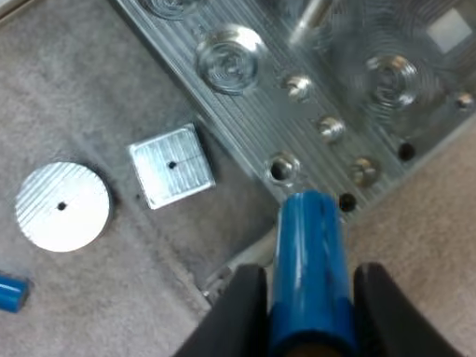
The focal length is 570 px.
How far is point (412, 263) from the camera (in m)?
0.38
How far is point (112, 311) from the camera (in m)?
0.34
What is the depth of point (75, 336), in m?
0.34
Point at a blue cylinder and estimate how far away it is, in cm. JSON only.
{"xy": [313, 309], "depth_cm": 9.4}
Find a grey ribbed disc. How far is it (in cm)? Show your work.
Location: (62, 200)
Opposite edges: (63, 162), (63, 251)
Span in pixels = 251 - 162 = 89 px
Physical span ~ 4.9 cm
Depth = focal length * physical span / span in pixels = 570 * 4.9 / 89 = 31.4 cm
